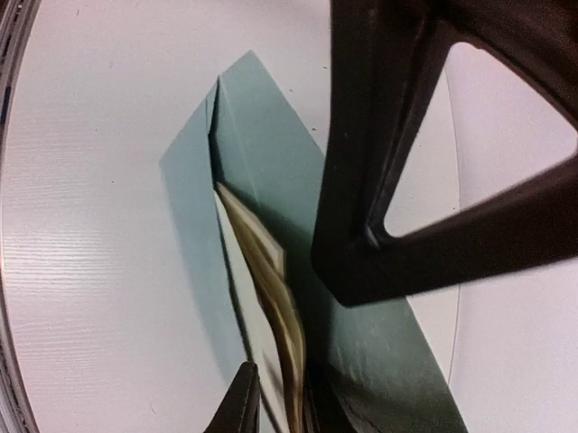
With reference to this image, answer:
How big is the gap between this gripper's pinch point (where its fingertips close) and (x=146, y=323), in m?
0.250

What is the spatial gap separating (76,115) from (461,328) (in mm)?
731

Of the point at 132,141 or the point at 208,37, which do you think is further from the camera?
the point at 208,37

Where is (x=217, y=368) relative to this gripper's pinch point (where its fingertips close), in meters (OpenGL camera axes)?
(-0.075, -0.122, -0.230)

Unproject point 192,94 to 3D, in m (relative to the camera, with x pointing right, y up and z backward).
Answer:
(-0.100, 0.137, -0.319)

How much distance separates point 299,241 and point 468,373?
65.4 centimetres

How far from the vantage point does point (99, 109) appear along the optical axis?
10.73 inches

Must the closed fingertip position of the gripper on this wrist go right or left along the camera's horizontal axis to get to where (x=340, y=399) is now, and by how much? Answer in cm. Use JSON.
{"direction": "right", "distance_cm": 1.7}

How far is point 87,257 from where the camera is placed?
26.7 cm

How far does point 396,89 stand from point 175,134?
30.1 cm

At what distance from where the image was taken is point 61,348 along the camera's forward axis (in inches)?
9.74

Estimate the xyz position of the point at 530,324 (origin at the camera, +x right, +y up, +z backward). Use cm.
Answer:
(44.1, -19.1, -40.8)

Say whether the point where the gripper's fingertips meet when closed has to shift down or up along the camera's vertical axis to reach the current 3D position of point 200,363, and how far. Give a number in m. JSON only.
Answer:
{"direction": "down", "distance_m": 0.112}

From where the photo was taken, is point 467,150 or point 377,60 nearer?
point 377,60

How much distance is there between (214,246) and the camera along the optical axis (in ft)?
1.073

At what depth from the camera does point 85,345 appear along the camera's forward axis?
0.260m

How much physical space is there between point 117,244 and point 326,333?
0.268 meters

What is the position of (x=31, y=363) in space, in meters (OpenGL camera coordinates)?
(-0.267, -0.155, -0.229)

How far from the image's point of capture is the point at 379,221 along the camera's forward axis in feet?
0.218

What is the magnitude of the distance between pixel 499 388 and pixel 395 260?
653 mm

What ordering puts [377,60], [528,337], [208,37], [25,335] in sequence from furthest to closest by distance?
[528,337], [208,37], [25,335], [377,60]

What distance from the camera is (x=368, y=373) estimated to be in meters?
0.069

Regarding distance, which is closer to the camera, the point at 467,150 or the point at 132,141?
the point at 132,141

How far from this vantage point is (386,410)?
67 millimetres

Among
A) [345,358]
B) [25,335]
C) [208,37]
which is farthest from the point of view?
[208,37]

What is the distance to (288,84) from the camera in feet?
1.225

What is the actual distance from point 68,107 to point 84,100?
1.9cm
